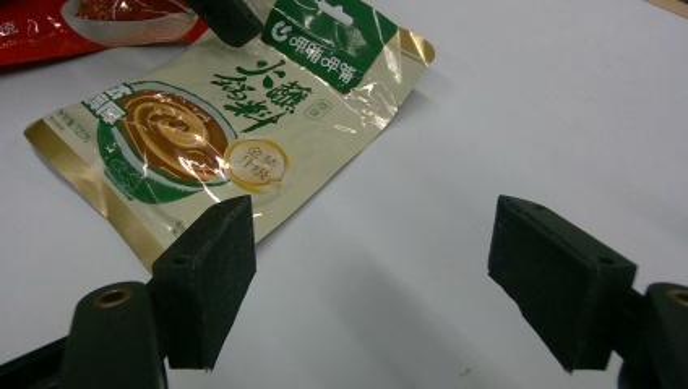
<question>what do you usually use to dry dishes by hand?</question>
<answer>A dish towel.</answer>
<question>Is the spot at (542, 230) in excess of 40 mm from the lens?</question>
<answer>yes</answer>
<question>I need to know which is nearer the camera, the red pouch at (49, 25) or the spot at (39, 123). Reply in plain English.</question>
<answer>It's the spot at (39, 123).</answer>
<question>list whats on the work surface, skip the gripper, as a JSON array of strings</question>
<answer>["beige and green sauce packet", "red packet", "dark object at the top edge, partly cut off"]</answer>
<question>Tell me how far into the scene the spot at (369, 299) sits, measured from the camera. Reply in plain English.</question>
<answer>Around 140 mm.</answer>
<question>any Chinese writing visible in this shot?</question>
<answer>Yes, there is Chinese writing in view.</answer>
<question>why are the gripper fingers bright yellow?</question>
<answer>They're not, they're black.</answer>
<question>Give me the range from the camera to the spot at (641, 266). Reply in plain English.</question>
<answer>Maybe 157 mm.</answer>
